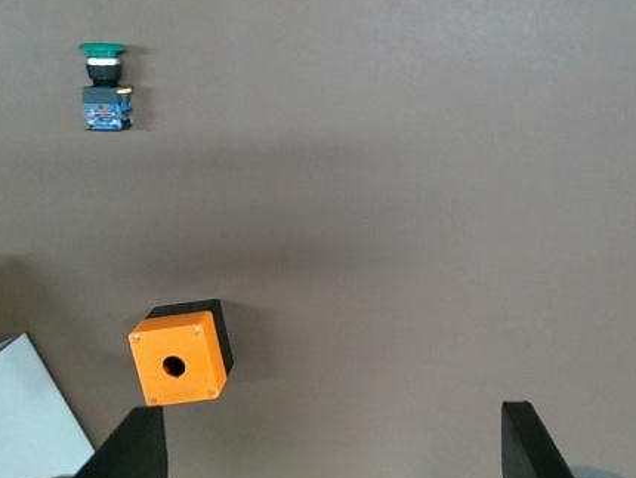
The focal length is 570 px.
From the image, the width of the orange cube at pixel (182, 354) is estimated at 3.5 inches.
